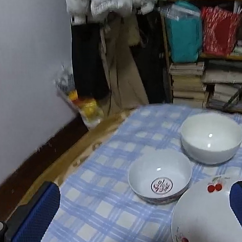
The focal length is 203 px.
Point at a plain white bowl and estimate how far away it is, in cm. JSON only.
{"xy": [211, 138], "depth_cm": 46.0}
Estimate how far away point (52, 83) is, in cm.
111.7
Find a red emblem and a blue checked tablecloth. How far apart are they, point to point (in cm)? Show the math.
Red emblem: at (160, 180), depth ≈ 38.5 cm
Blue checked tablecloth: at (95, 239), depth ≈ 30.5 cm
Difference in the image plane ≈ 14.7 cm
Depth difference = 38.5 - 30.5 = 8.0 cm
Distance = sqrt(difference in the image plane^2 + depth difference^2) = sqrt(14.7^2 + 8.0^2) = 16.7 cm
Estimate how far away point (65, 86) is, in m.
1.069
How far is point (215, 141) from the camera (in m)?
0.458
